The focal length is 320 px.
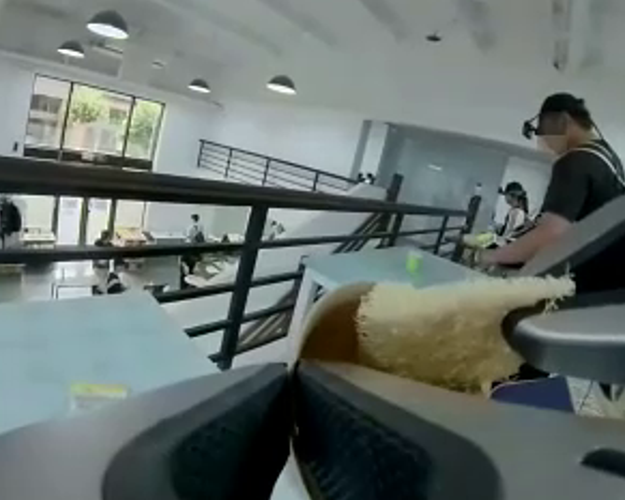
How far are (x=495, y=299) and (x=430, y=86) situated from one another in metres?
5.667

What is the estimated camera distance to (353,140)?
220.08 inches

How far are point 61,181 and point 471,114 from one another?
5314 millimetres

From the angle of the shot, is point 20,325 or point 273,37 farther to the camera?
point 273,37

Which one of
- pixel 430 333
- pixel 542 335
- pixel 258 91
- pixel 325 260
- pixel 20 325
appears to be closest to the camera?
pixel 542 335

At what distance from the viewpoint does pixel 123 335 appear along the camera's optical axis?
1.847ft

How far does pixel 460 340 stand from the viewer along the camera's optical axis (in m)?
0.122

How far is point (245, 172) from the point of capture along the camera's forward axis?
6553mm

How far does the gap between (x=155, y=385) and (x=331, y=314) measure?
470 mm

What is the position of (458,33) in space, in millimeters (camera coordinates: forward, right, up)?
(4125, 2322, 3273)

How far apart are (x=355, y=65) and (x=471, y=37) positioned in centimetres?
217.6

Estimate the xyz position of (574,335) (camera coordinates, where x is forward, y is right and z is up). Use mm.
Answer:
(94, 88, -31)

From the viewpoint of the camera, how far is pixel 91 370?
45.0cm

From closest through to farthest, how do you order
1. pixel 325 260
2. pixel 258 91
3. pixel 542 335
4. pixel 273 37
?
pixel 542 335, pixel 325 260, pixel 273 37, pixel 258 91

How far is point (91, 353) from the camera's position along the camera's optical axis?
48.6 cm

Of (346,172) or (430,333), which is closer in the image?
(430,333)

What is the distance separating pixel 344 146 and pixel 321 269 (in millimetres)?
4817

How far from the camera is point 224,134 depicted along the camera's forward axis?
687.9 cm

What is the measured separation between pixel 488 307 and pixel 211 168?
7.260 metres

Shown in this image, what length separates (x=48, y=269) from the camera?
5250mm

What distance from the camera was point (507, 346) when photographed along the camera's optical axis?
0.381 feet

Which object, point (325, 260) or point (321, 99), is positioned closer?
point (325, 260)

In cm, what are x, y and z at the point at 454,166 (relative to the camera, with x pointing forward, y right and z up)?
(528.2, 248.0, 141.1)
